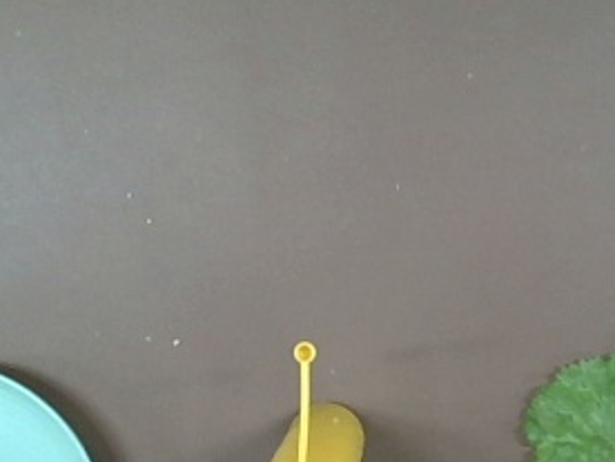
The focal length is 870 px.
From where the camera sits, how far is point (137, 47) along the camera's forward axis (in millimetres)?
548

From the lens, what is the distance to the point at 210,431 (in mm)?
547

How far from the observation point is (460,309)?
0.525 metres

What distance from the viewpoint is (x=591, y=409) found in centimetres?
51.1

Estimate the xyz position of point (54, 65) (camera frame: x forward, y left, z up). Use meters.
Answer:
(0.555, 0.154, 0.099)

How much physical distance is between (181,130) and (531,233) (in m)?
0.223

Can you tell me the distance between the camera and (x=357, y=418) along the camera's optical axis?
21.05 inches

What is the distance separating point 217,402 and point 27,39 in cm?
25.2

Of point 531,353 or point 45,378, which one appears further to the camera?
point 45,378

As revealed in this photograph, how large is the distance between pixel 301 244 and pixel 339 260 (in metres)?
0.025

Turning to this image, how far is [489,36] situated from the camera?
1.709 feet

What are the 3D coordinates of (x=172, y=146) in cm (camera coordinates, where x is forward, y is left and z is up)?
(54.6, 8.2, 5.0)

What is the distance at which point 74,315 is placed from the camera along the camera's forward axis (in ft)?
1.825

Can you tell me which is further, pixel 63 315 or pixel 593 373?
pixel 63 315

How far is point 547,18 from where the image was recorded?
1.694 feet

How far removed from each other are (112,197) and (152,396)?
0.127 meters

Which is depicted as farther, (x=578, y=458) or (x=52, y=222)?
(x=52, y=222)

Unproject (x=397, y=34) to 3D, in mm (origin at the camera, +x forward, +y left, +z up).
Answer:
(528, -55, 116)

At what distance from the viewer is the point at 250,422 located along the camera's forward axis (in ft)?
1.783

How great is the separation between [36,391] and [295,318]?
17.5 centimetres

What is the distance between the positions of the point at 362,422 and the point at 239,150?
0.606ft
